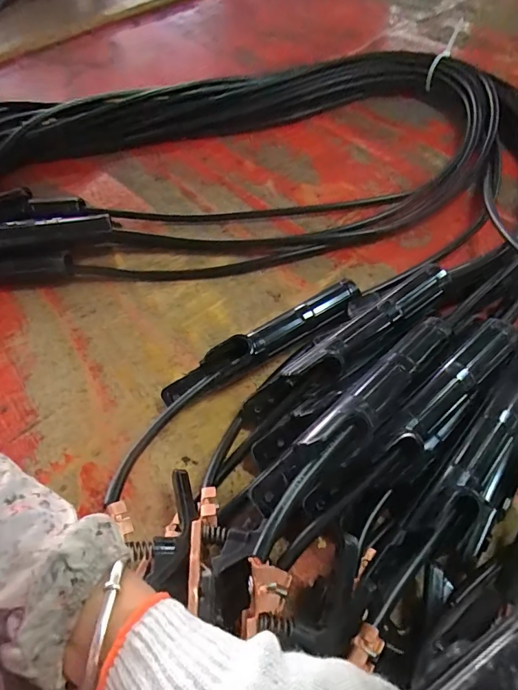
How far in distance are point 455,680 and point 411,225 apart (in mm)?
403

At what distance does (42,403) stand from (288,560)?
24.5cm

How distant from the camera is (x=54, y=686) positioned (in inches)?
7.67

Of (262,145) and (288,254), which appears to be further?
(262,145)

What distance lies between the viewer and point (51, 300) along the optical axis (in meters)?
0.443

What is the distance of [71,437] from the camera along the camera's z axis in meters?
0.360

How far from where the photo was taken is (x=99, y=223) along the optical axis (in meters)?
0.462

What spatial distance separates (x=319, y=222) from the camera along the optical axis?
48.7cm

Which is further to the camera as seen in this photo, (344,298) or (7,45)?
(7,45)

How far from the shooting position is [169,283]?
0.451m

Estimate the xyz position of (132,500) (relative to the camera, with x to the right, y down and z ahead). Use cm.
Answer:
(-9.4, 11.6, 33.0)

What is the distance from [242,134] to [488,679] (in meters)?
0.562

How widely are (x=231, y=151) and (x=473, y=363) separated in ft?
1.291

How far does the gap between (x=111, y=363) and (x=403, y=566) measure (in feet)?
0.925

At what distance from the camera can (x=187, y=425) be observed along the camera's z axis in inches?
14.20

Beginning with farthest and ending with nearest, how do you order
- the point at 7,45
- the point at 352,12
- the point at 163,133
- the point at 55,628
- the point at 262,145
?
the point at 352,12 > the point at 7,45 > the point at 163,133 > the point at 262,145 > the point at 55,628

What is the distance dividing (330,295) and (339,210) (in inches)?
5.62

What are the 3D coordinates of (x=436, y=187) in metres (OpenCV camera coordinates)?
(0.197, -0.175, 0.493)

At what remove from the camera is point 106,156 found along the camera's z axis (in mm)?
580

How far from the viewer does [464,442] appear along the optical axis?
289mm

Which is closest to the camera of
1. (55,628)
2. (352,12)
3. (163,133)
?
(55,628)

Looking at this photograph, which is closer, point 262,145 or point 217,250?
point 217,250

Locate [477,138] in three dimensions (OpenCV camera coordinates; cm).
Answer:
(25.9, -24.4, 52.5)
